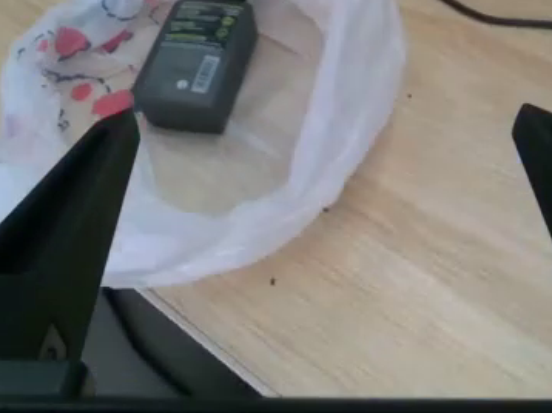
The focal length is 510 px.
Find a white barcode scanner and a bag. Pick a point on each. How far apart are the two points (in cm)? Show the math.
White barcode scanner: pixel (190, 80), depth ≈ 33.8 cm
Bag: pixel (230, 190), depth ≈ 32.5 cm
Gap across the image ≈ 7.8 cm
Depth gap = 33.8 − 32.5 = 1.3 cm
Straight-line distance = √(gap across the image² + depth gap²) = √(7.8² + 1.3²) = 7.9 cm
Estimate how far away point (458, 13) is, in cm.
40.2
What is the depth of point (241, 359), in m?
0.264
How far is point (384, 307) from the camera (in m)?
0.274
